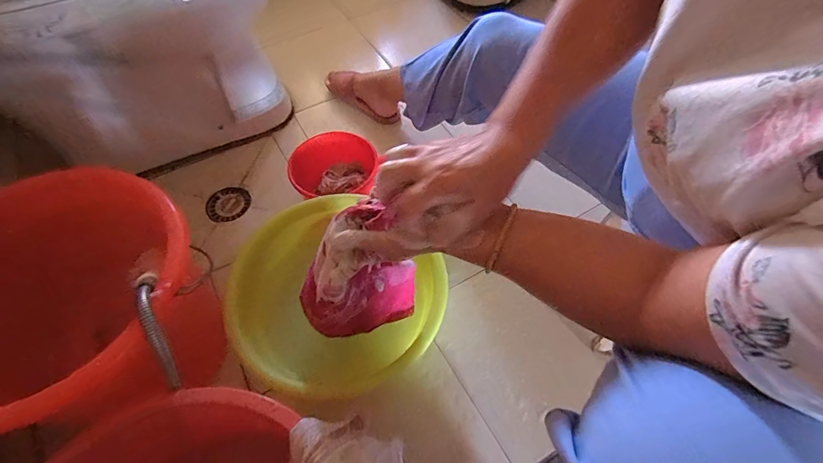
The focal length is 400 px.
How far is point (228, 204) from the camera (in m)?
0.854
